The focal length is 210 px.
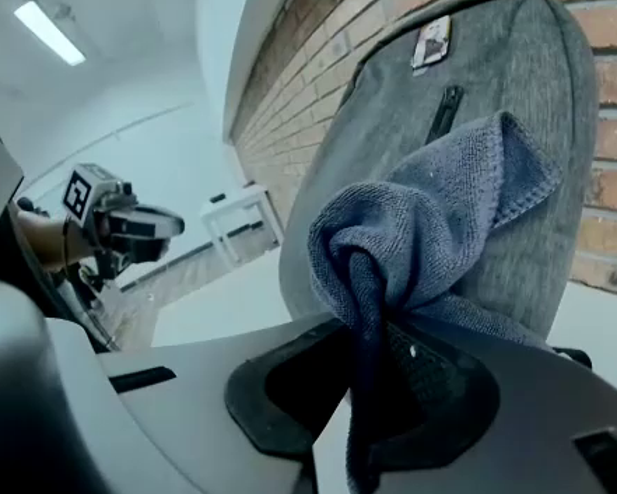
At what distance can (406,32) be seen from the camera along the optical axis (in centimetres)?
15.8

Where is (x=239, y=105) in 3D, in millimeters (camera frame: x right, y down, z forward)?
(-592, -1060, 1458)

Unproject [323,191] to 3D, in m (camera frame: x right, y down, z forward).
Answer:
(0.014, -0.054, 0.203)

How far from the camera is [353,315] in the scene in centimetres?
9.8

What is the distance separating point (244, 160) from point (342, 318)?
2689 millimetres

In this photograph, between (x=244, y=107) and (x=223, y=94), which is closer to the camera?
(x=223, y=94)

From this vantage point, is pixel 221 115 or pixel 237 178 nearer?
pixel 221 115

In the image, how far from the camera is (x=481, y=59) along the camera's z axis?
0.068m

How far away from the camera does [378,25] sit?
0.750ft

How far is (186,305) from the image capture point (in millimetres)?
518

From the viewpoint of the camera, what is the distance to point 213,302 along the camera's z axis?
491 millimetres

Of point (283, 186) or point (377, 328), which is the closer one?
point (377, 328)

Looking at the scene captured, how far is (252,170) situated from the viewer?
82.24 inches

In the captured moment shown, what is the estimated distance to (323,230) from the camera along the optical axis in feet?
0.332

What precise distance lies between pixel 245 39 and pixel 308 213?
0.760 metres

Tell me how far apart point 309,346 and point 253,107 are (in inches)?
54.92

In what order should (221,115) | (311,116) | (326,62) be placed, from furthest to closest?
(221,115) → (311,116) → (326,62)

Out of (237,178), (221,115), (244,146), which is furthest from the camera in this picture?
(237,178)

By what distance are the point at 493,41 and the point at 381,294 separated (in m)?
0.173

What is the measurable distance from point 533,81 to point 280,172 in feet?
3.954

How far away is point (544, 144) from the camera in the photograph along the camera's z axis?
50mm

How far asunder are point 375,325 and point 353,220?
0.166 ft

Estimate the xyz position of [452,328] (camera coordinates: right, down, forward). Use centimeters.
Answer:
(5.6, 3.6, 7.2)
